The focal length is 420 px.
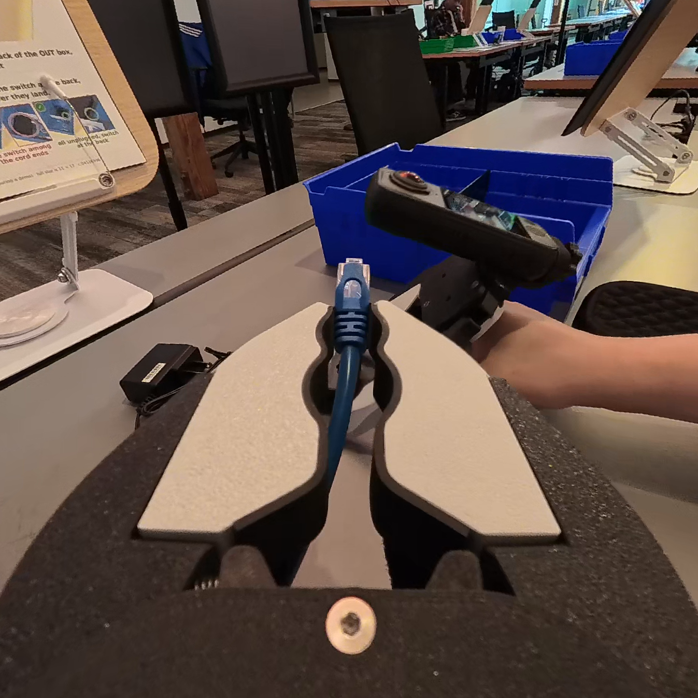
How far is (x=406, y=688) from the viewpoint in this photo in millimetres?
46

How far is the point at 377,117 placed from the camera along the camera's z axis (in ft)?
4.059

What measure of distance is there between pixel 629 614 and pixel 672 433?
29.2 centimetres

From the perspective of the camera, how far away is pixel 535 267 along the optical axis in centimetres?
23.4

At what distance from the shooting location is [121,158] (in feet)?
1.301

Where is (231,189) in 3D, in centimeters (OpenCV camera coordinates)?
(-91.6, -125.0, 322.7)

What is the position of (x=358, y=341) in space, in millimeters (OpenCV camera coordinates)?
(3, -3, 129)

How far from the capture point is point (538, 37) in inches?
185.80

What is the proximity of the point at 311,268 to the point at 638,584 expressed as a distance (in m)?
0.486

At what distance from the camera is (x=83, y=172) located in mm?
371

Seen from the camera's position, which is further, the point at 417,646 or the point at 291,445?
the point at 291,445

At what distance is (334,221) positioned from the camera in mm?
466

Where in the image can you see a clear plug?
(351, 274)

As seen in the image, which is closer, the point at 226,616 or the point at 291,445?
the point at 226,616

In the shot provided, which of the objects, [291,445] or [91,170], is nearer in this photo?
[291,445]

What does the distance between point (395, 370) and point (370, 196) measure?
153mm

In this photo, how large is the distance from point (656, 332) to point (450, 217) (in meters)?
0.236

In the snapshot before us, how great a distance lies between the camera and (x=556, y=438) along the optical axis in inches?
3.16

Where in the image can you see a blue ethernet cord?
(345,380)
